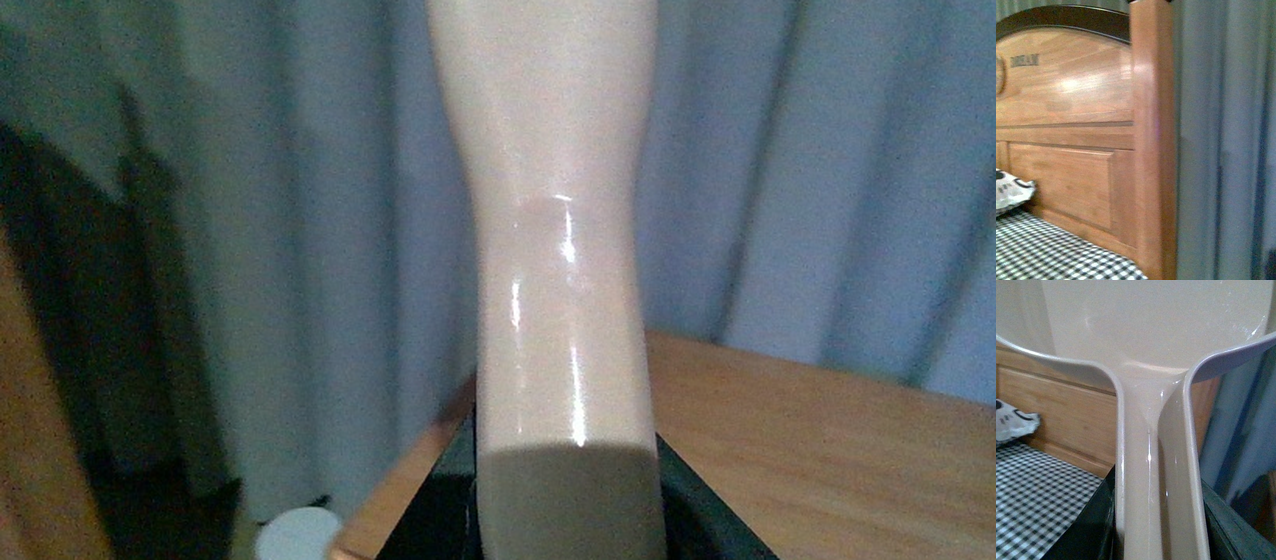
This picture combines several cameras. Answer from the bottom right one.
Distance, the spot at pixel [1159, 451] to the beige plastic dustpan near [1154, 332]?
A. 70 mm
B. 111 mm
B. 111 mm
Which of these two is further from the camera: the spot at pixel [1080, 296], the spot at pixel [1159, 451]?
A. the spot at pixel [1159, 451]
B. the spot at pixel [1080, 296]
B. the spot at pixel [1080, 296]
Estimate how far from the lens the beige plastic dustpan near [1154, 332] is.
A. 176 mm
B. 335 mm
A. 176 mm
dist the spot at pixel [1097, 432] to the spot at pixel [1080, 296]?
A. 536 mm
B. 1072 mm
A. 536 mm
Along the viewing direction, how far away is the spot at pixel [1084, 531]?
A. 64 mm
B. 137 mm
A. 64 mm
